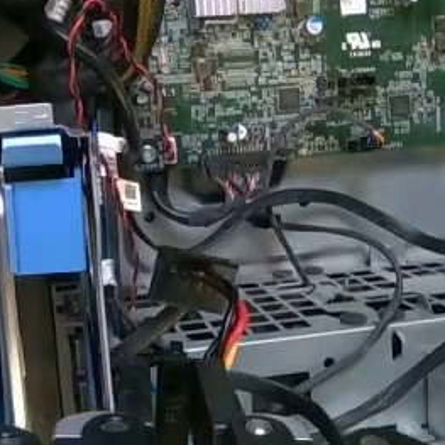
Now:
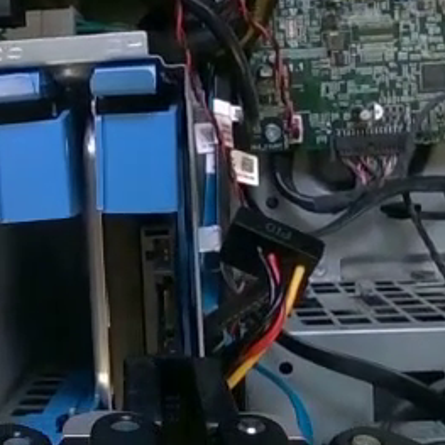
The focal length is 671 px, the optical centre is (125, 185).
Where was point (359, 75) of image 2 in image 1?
[225, 98]
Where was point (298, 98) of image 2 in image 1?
[171, 121]
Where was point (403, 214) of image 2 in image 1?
[266, 223]
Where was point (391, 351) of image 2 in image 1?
[265, 359]
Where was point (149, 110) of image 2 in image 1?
[56, 177]
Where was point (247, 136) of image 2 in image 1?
[129, 163]
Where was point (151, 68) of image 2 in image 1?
[56, 138]
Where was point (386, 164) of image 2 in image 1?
[250, 180]
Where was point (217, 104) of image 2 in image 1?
[101, 136]
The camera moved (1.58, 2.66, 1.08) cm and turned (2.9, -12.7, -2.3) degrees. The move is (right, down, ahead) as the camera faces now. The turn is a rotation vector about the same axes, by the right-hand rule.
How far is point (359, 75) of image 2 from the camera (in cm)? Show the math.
Same point in image 1: (225, 98)
Lens distortion: small
Without the rotation = (225, 98) rotated by (-2.9, 12.7, 2.3) degrees = (387, 136)
Shift in y = 136 − 75 = 61 px
Pixels from centre = 136 − 185 = -49 px
Depth = (focal length × move down − pixels from centre × move ahead) ÷ shift = (671 × 2.66 − (-49) × 1.08) ÷ 61 = (1784.86 − (-52.92)) ÷ 61 = 1837.78 ÷ 61 = 30.1 cm
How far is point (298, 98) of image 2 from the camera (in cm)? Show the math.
Same point in image 1: (171, 121)
Lens distortion: small
Without the rotation = (171, 121) rotated by (-2.9, 12.7, 2.3) degrees = (327, 158)
Shift in y = 158 − 98 = 60 px
Pixels from centre = 158 − 185 = -27 px
Depth = (focal length × move down − pixels from centre × move ahead) ÷ shift = (671 × 2.66 − (-27) × 1.08) ÷ 60 = (1784.86 − (-29.16)) ÷ 60 = 1814.02 ÷ 60 = 30.2 cm
